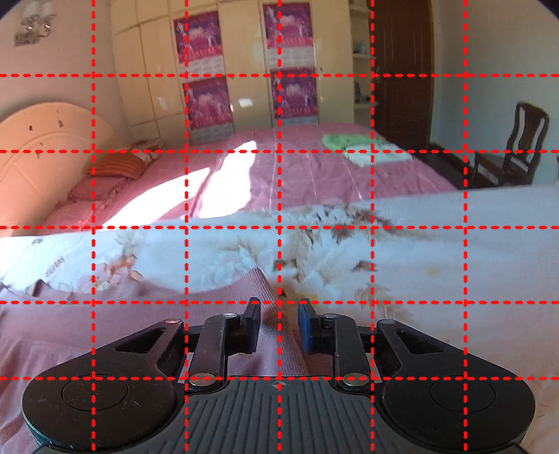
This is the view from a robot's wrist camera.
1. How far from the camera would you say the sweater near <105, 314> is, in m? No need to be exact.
0.2 meters
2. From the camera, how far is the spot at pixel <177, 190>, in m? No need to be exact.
1.1 meters
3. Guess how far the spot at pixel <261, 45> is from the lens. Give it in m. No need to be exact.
1.6 meters
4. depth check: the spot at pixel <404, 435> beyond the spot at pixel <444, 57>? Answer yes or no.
No
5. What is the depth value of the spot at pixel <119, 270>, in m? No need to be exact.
0.2 meters
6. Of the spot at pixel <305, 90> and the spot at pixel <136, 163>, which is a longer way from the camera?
The spot at pixel <305, 90>
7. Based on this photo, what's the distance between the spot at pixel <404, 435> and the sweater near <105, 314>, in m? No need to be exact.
0.2 meters
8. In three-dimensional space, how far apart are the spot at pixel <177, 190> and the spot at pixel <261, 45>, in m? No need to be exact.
1.5 meters
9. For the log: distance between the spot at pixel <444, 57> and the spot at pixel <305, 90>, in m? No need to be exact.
1.7 meters
